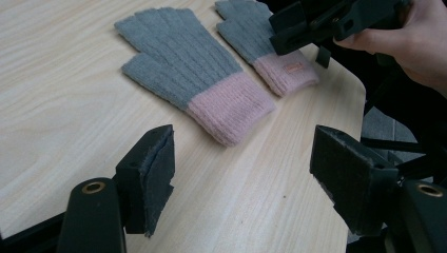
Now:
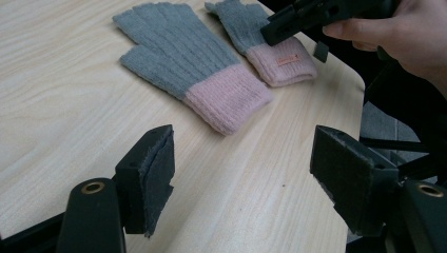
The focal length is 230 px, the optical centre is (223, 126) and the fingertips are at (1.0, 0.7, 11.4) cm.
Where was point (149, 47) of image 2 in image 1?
[151, 55]
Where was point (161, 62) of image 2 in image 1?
[164, 71]
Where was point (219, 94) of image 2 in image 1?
[221, 104]
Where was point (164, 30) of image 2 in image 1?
[167, 36]
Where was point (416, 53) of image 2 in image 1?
[427, 64]
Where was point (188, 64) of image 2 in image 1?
[190, 73]
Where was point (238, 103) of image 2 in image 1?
[241, 114]
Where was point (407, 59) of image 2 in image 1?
[417, 70]
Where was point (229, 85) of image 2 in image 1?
[231, 95]
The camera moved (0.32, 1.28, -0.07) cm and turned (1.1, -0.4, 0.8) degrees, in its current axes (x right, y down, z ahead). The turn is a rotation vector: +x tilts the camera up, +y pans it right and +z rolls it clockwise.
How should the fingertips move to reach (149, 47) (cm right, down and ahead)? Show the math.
In image 1: (151, 55)
Lens distortion: small
Corrected for the turn = (151, 55) rotated by (-1.1, 0.4, -0.8) degrees = (152, 61)
Parallax in y = 61 − 47 = 14 px
Pixels from centre = 61 − 126 = -65 px
Depth = (focal length × move down − pixels from centre × move ahead) ÷ parallax = (230 × 1.28 − (-65) × (-0.07)) ÷ 14 = (294.4 − 4.55) ÷ 14 = 289.85 ÷ 14 = 20.7 cm
Right of the camera = (x − centre x) × depth ÷ focal length = (149 − 223) × 20.7 ÷ 230 = -6.7 cm
Down from the camera = (y − centre y) × depth ÷ focal length = (47 − 126) × 20.7 ÷ 230 = -7.1 cm
Offset = (right, down, depth) − fingertips = (-6.7, -7.1, 20.7) − (1.0, 0.7, 11.4) = (-7.7, -7.8, 9.3) cm
If I closed now, would that point be between the fingertips? no
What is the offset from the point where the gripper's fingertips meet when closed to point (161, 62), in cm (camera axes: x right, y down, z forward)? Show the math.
In image 1: (164, 71)
Lens distortion: small
Corrected for the turn = (164, 71) rotated by (-1.1, 0.4, -0.8) degrees = (165, 77)
Parallax in y = 77 − 62 = 15 px
Pixels from centre = 77 − 126 = -49 px
Depth = (focal length × move down − pixels from centre × move ahead) ÷ parallax = (230 × 1.28 − (-49) × (-0.07)) ÷ 15 = (294.4 − 3.43) ÷ 15 = 290.97 ÷ 15 = 19.4 cm
Right of the camera = (x − centre x) × depth ÷ focal length = (161 − 223) × 19.4 ÷ 230 = -5.2 cm
Down from the camera = (y − centre y) × depth ÷ focal length = (62 − 126) × 19.4 ÷ 230 = -5.4 cm
Offset = (right, down, depth) − fingertips = (-5.2, -5.4, 19.4) − (1.0, 0.7, 11.4) = (-6.2, -6.1, 8.0) cm
If I closed now, would that point be between the fingertips? no
